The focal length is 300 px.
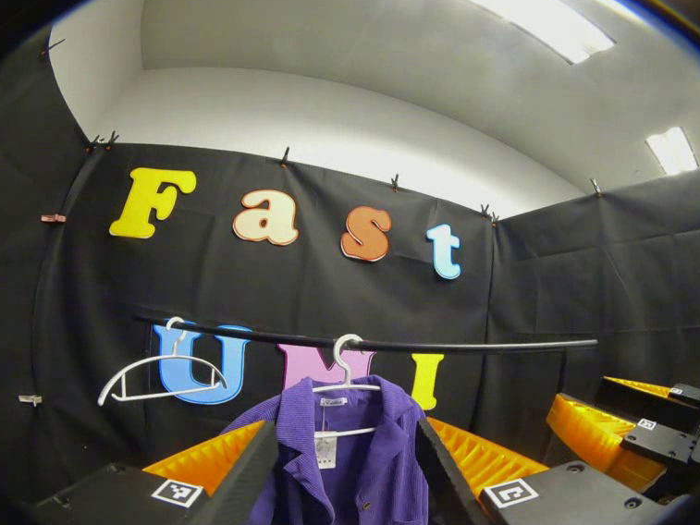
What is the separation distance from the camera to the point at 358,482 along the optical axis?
1.233ft

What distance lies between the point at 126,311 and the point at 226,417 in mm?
502

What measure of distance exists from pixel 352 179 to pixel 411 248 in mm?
408

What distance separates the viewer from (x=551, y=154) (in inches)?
83.63

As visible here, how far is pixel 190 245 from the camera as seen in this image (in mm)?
884

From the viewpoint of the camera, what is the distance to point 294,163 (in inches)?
45.29

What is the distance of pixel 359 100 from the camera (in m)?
1.914

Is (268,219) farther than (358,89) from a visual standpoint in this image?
No

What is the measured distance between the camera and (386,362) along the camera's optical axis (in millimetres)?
986

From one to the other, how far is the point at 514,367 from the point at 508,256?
556mm

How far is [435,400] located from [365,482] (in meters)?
0.729

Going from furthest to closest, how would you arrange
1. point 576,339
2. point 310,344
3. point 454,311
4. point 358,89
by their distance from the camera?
point 358,89 → point 454,311 → point 576,339 → point 310,344

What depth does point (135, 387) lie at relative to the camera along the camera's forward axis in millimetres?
665

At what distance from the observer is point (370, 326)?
995mm

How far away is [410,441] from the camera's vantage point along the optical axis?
41.4 centimetres

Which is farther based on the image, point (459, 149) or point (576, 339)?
point (459, 149)

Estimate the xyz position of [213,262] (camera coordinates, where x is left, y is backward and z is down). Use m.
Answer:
(0.447, -0.894, -0.008)

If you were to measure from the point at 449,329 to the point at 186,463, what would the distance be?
1129 millimetres

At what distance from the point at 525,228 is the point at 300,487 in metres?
1.296

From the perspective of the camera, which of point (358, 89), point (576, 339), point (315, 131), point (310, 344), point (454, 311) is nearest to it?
point (310, 344)

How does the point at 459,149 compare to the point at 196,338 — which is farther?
the point at 459,149

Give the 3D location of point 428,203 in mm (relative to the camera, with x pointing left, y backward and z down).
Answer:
(-358, -1298, -309)

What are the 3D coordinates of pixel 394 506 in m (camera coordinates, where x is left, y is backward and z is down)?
(-0.087, -0.367, 0.516)
